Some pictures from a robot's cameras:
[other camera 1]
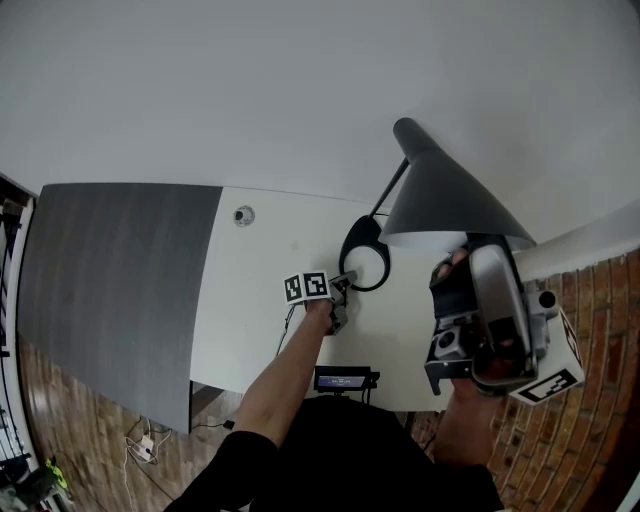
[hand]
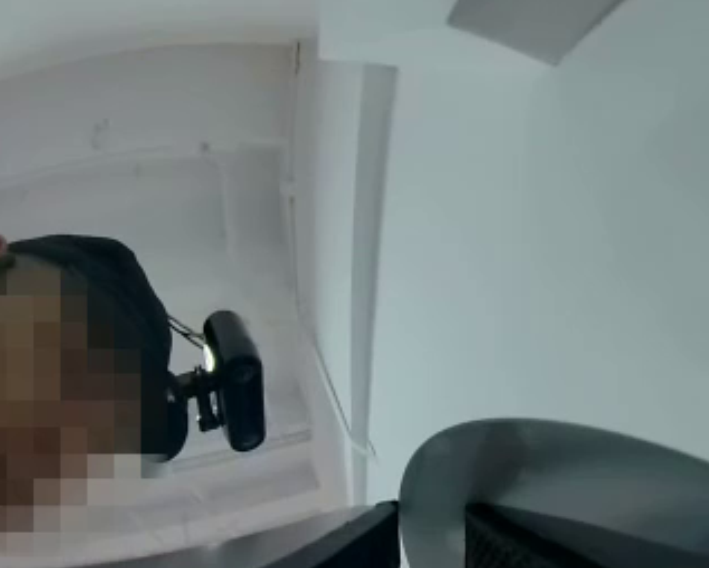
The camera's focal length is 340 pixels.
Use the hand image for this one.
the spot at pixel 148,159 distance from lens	58 inches
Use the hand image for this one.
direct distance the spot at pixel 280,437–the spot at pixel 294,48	101 inches
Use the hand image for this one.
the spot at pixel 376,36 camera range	14 inches
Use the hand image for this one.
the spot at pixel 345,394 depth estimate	45 inches
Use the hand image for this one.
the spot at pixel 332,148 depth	37 inches
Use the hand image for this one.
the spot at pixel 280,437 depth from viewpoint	103 inches
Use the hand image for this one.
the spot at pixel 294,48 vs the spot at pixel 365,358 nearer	The spot at pixel 365,358
